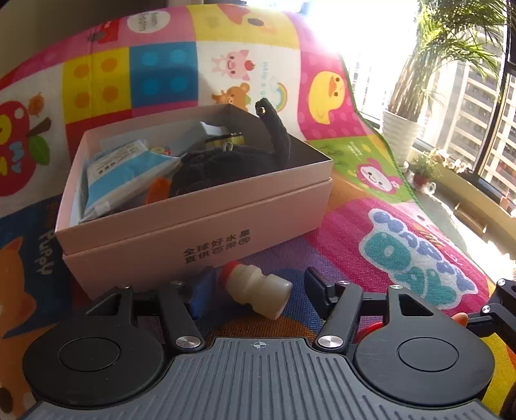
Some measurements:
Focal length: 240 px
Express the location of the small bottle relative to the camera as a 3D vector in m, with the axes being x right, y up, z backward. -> [0.006, -0.047, -0.135]
